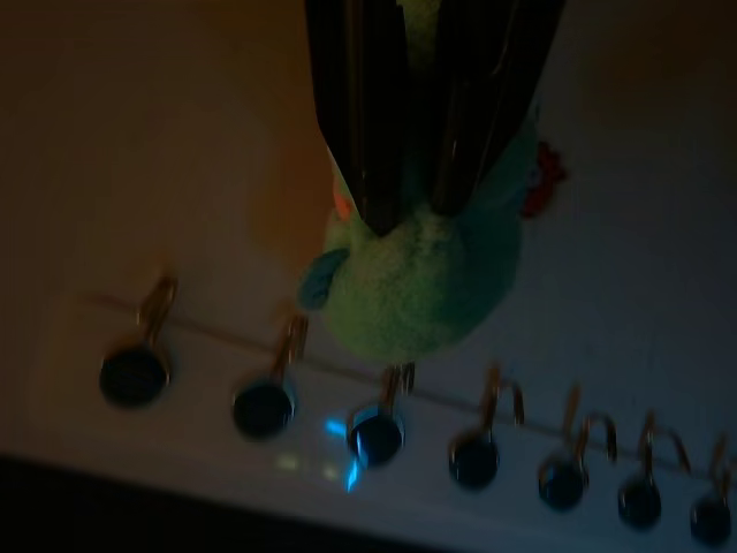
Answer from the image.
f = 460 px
[request] Ranking the surface at [361, 39] and the surface at [279, 387] by distance from the camera, which comes out farther?
[reply] surface at [279, 387]
[request] distance from camera to the surface at [435, 493] (centimeters)? Number only.
[reply] 16.4
[request] camera to the surface at [511, 29] distance pls
Give it in centimeters. Number only.
[reply] 6.1
[request] As seen in the photo, which lies farther from the camera: the surface at [357, 323] or the surface at [303, 302]?
[reply] surface at [303, 302]
[request] The surface at [176, 395] is how far from the surface at [511, 29] (centimeters)? Number only.
[reply] 13.5
[request] What's the camera depth reading for the surface at [176, 395] (centimeters)? Number only.
[reply] 14.4
